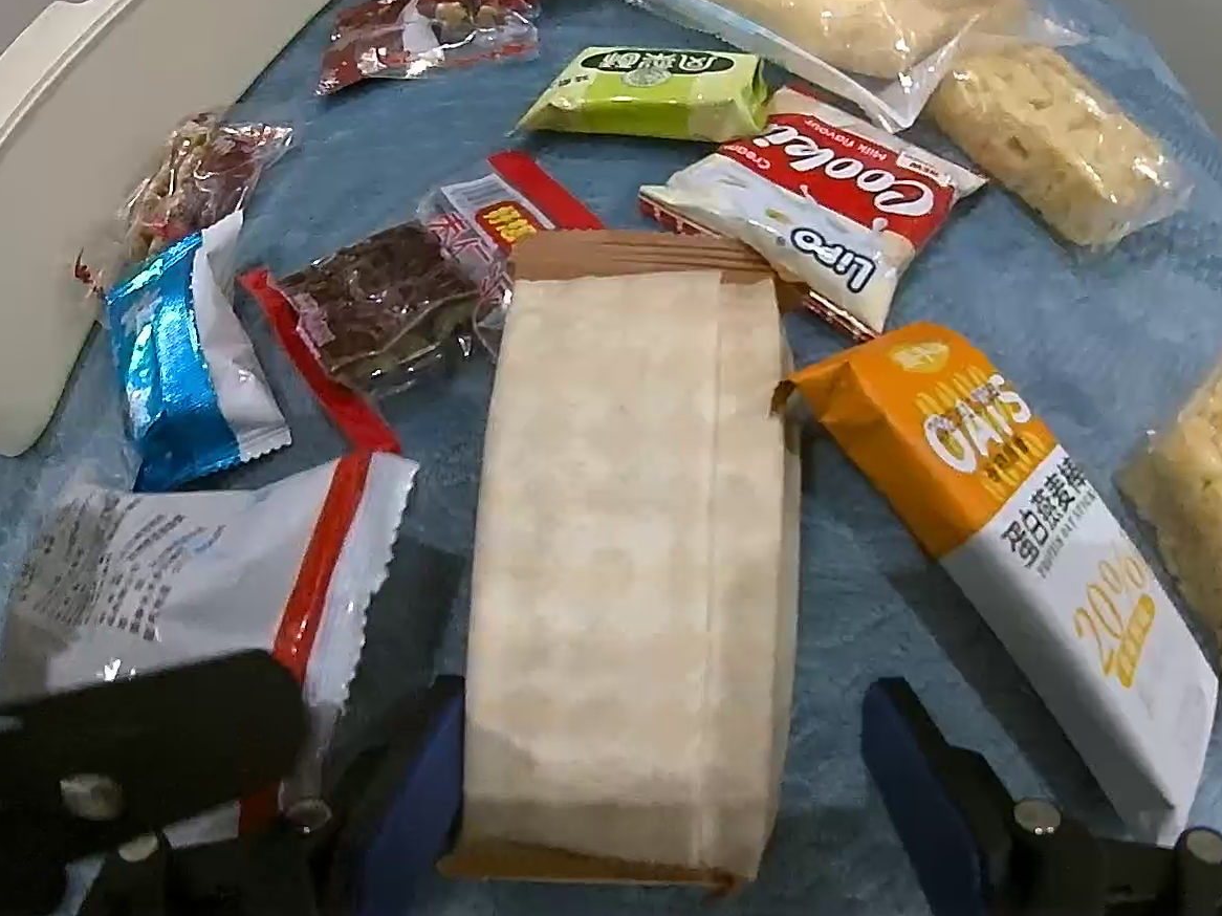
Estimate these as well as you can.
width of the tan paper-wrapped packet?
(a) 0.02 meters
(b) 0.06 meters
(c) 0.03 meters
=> (b) 0.06 meters
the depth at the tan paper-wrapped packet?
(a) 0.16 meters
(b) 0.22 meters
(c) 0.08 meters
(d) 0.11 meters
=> (d) 0.11 meters
